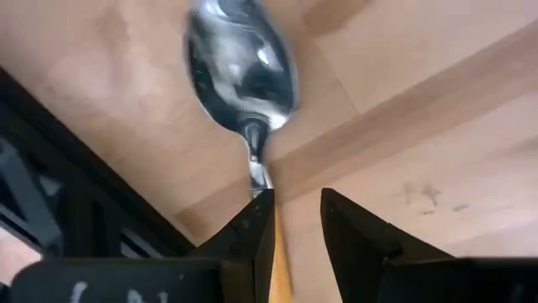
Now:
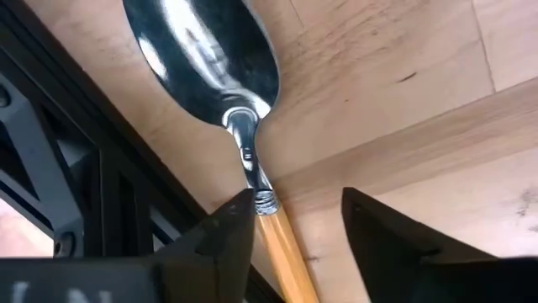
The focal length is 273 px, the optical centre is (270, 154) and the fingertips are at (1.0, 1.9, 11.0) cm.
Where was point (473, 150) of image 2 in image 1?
[353, 159]
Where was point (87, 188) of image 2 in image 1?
[64, 213]
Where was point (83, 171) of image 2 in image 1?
[60, 199]
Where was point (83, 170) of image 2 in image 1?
[60, 199]
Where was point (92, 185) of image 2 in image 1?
[68, 211]
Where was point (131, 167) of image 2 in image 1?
[103, 190]
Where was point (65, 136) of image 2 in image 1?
[45, 171]
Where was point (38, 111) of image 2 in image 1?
[23, 157]
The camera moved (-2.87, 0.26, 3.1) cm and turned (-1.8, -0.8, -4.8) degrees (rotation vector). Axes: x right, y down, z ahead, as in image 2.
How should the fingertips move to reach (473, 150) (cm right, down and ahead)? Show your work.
Same point in image 1: (353, 159)
Lens distortion: small
With the camera's turn undone = (353, 159) rotated by (1.8, 0.8, 4.8) degrees = (357, 158)
Parallax in x = 357 − 473 = -116 px
Pixels from centre = 357 − 270 = 87 px
Depth = (focal length × move right − pixels from centre × move ahead) / parallax = (273 × (-2.87) − 87 × 3.1) / (-116) = (-783.51 − 269.7) / (-116) = -1053.21 / (-116) = 9.1 cm
Right of the camera = (x − centre x) × depth / focal length = (473 − 270) × 9.1 / 273 = 6.8 cm
Down from the camera = (y − centre y) × depth / focal length = (150 − 154) × 9.1 / 273 = -0.1 cm
Offset = (right, down, depth) − fingertips = (6.8, -0.1, 9.1) − (1.0, 1.9, 11.0) = (5.8, -2.0, -1.9) cm
If I closed now, would that point be between the fingertips? no
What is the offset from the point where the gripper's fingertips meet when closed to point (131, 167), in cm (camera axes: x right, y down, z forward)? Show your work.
Same point in image 1: (103, 190)
Lens distortion: small, but the parallax is too slight for a reliable depth
Estimated depth ≈ 11.1 cm
Right of the camera = (x − centre x) × depth / focal length = (131 − 270) × 11.1 / 273 = -5.7 cm
Down from the camera = (y − centre y) × depth / focal length = (167 − 154) × 11.1 / 273 = 0.5 cm
Offset = (right, down, depth) − fingertips = (-5.7, 0.5, 11.1) − (1.0, 1.9, 11.0) = (-6.7, -1.4, 0.1) cm
If I closed now, would that point be between the fingertips? no
